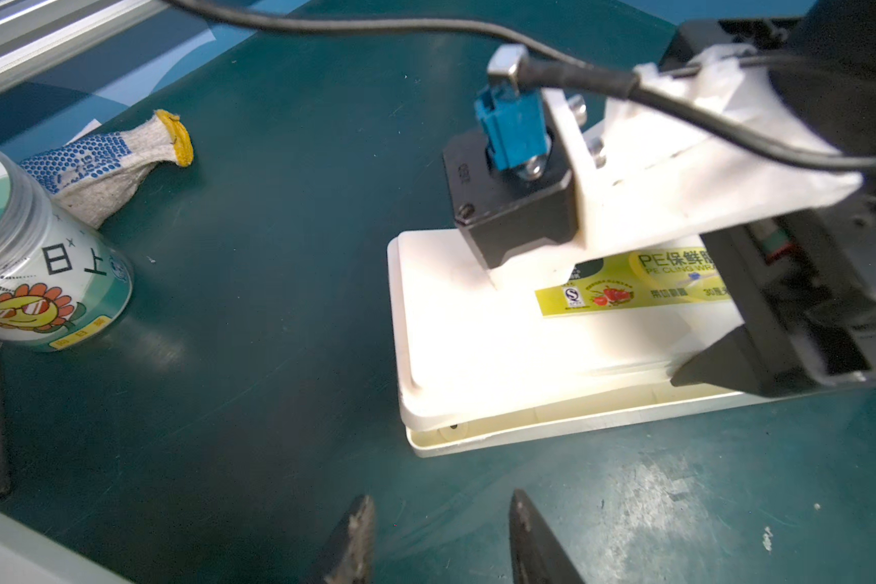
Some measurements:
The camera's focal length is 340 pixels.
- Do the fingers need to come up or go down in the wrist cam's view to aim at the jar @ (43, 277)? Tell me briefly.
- Up, toward the jar @ (43, 277).
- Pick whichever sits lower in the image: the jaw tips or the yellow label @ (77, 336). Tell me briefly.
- The jaw tips are lower in the image.
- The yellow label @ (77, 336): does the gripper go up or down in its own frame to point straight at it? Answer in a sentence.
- It's down.
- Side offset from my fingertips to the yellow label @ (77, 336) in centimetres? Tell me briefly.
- 22.8 cm left, more or less.
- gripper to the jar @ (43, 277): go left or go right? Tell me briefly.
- Left!
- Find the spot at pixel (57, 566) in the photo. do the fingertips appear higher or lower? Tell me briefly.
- The fingertips are higher in the photo.
